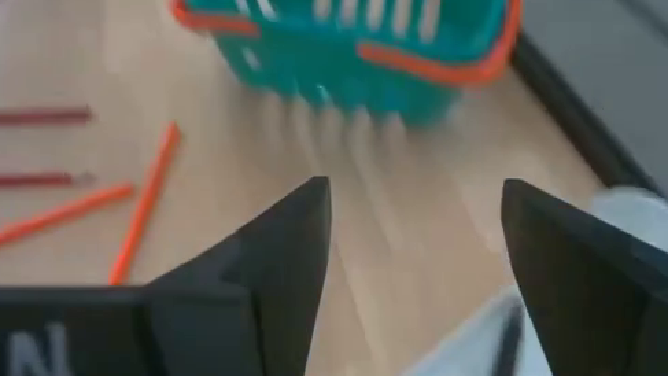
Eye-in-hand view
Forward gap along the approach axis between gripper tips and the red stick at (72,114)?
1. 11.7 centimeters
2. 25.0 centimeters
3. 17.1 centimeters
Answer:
2
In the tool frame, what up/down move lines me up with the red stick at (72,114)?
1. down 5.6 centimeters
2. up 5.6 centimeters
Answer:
1
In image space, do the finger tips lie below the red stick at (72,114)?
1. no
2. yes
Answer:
2
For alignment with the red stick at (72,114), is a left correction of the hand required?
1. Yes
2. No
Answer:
1
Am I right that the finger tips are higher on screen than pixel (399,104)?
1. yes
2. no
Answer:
2
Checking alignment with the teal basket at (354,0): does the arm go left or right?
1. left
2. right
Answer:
1
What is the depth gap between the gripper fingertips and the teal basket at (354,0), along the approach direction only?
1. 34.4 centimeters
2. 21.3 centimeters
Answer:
1
